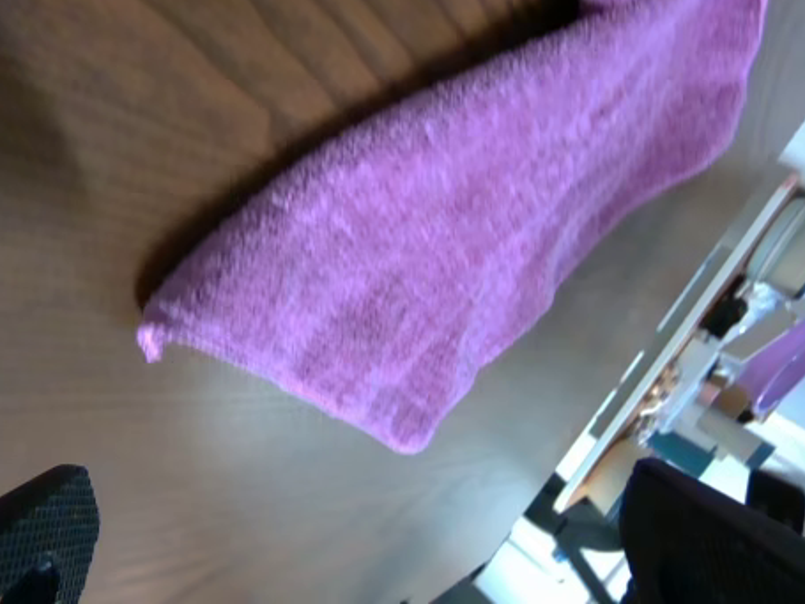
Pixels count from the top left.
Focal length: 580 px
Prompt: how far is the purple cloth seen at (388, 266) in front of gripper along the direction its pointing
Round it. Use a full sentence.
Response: In the gripper's forward direction, the gap from the tips to the purple cloth seen at (388, 266) measures 12 cm.

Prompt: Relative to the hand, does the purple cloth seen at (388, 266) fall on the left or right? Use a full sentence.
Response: Relative to the gripper, the purple cloth seen at (388, 266) is on the right.

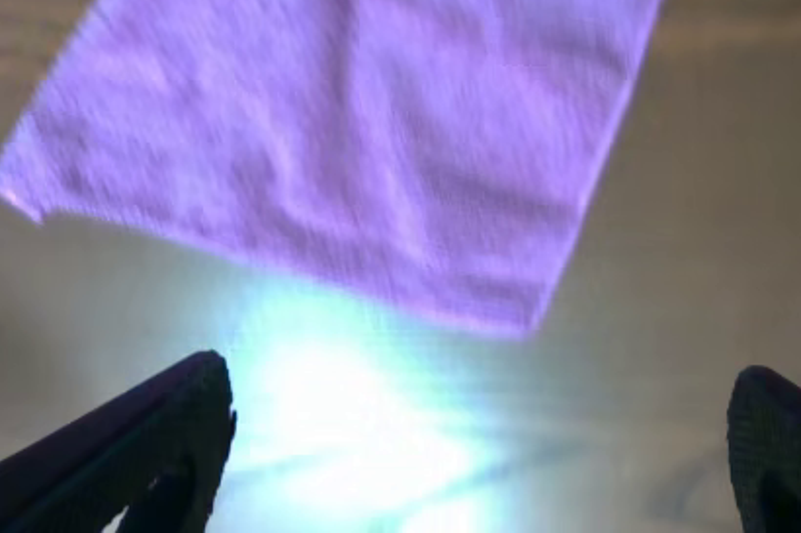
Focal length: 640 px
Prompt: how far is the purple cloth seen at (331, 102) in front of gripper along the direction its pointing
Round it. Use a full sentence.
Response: In the gripper's forward direction, the gap from the tips to the purple cloth measures 20 cm.

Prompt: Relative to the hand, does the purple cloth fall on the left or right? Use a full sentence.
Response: Relative to the gripper, the purple cloth is on the left.

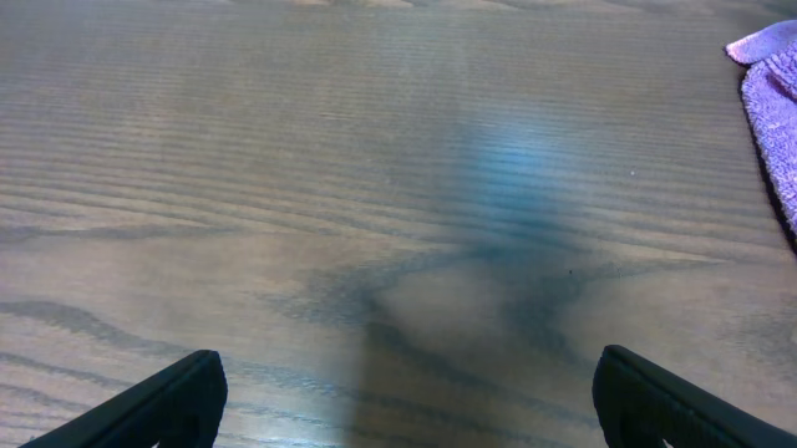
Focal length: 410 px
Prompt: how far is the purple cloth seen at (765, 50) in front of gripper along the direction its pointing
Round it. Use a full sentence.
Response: In the gripper's forward direction, the gap from the tips to the purple cloth measures 21 cm.

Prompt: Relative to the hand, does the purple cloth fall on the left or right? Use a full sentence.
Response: Relative to the gripper, the purple cloth is on the right.

